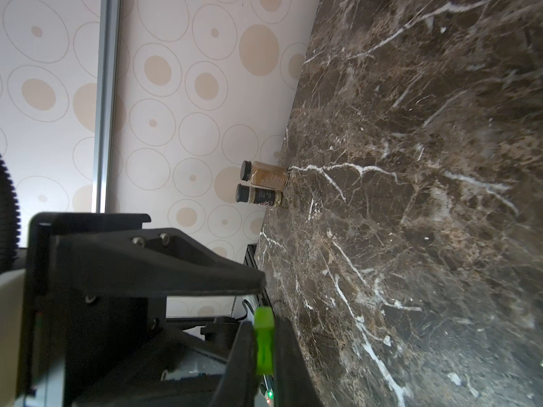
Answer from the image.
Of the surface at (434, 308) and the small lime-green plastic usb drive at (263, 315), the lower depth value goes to the small lime-green plastic usb drive at (263, 315).
